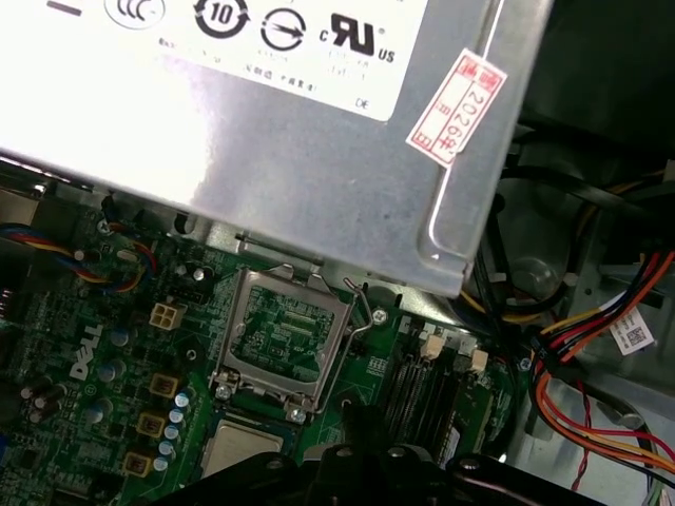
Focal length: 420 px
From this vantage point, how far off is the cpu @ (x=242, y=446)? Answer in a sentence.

Looking through the camera, the cpu @ (x=242, y=446) is about 18.5 cm away.

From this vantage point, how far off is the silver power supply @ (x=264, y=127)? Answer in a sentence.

Looking through the camera, the silver power supply @ (x=264, y=127) is about 5.4 cm away.

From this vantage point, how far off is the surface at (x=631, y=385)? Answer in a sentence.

Looking through the camera, the surface at (x=631, y=385) is about 15.4 cm away.

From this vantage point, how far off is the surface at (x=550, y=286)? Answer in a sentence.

Looking through the camera, the surface at (x=550, y=286) is about 20.9 cm away.

